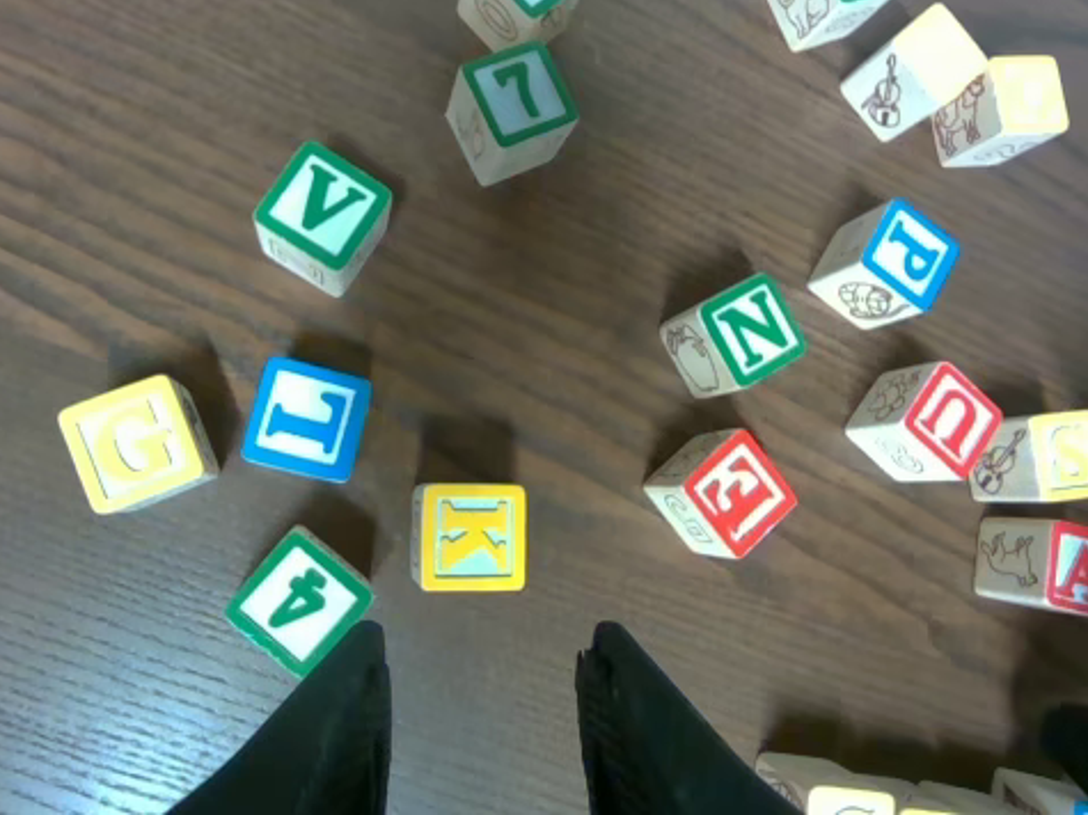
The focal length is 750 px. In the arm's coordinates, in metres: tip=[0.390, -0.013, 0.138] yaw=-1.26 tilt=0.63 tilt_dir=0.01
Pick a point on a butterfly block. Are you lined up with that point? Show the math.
Butterfly block: at (303, 598)
Spot straight below the gripper: (380, 574)
Gap right in the image ≈ -0.023 m
Gap up in the image ≈ -0.004 m
Image right, in the arm's axes = (cos(yaw), sin(yaw)) = (cos(-1.26), sin(-1.26)) = (0.306, -0.952)
Image up, in the arm's axes = (-sin(yaw), cos(yaw)) = (0.952, 0.306)
Move = gap right × image right + gap up × image up = -0.023 × (0.306, -0.952) + (-0.004) × (0.952, 0.306) = (-0.011, 0.021) m
Target = tip + move = (0.390, -0.013) + (-0.011, 0.021) = (0.379, 0.008) m
Distance to move = √((-0.011)² + 0.021²) = 0.024 m
Lined up (within 0.02 m)? 0.024 ≥ 0.02, so no
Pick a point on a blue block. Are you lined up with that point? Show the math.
Blue block: at (308, 415)
Spot straight below the gripper: (380, 574)
Gap right in the image ≈ -0.024 m
Gap up in the image ≈ 0.047 m
Image right, in the arm's axes = (cos(yaw), sin(yaw)) = (cos(-1.26), sin(-1.26)) = (0.306, -0.952)
Image up, in the arm's axes = (-sin(yaw), cos(yaw)) = (0.952, 0.306)
Move = gap right × image right + gap up × image up = -0.024 × (0.306, -0.952) + 0.047 × (0.952, 0.306) = (0.037, 0.037) m
Target = tip + move = (0.390, -0.013) + (0.037, 0.037) = (0.427, 0.024) m
Distance to move = √(0.037² + 0.037²) = 0.052 m
Lined up (within 0.02 m)? 0.052 ≥ 0.02, so no
